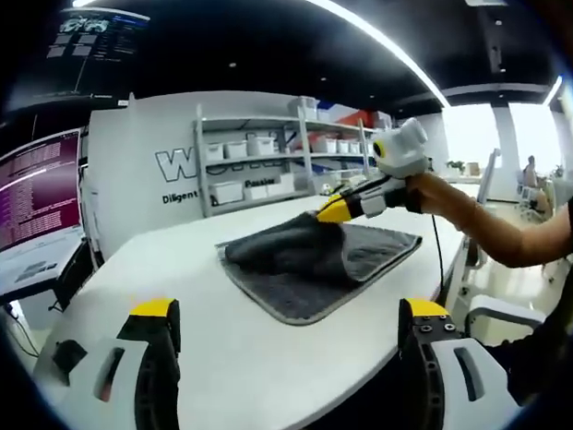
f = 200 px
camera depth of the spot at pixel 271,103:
3.16 m
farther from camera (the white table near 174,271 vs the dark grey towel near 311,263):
the white table
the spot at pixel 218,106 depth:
2.65 m
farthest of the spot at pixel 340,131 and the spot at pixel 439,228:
the spot at pixel 340,131
